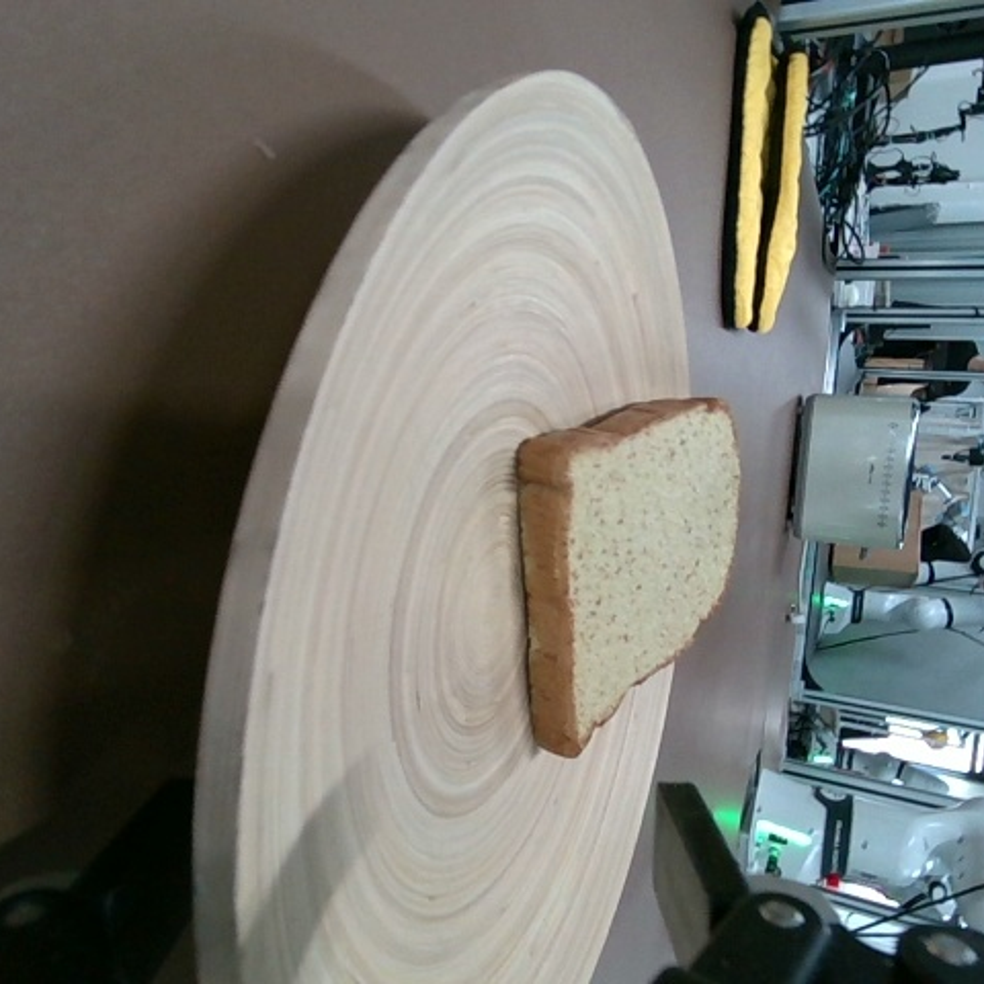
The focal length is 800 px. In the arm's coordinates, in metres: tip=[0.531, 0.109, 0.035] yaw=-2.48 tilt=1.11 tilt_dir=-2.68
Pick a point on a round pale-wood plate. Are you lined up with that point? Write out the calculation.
Round pale-wood plate: at (388, 831)
Spot straight below the gripper: (365, 780)
Offset right in the picture ≈ 0.009 m
Offset up in the picture ≈ -0.020 m
Picture right, in the arm's axes = (cos(yaw), sin(yaw)) = (cos(-2.48), sin(-2.48)) = (-0.789, -0.614)
Picture up, in the arm's axes = (-sin(yaw), cos(yaw)) = (0.614, -0.789)
Move = offset right × picture right + offset up × picture up = 0.009 × (-0.789, -0.614) + (-0.020) × (0.614, -0.789) = (-0.019, 0.010) m
Goal = tip + move = (0.531, 0.109) + (-0.019, 0.010) = (0.512, 0.119) m
Distance to move = √((-0.019)² + 0.010²) = 0.021 m
Lined up (within 0.02 m)? 0.021 ≥ 0.02, so no
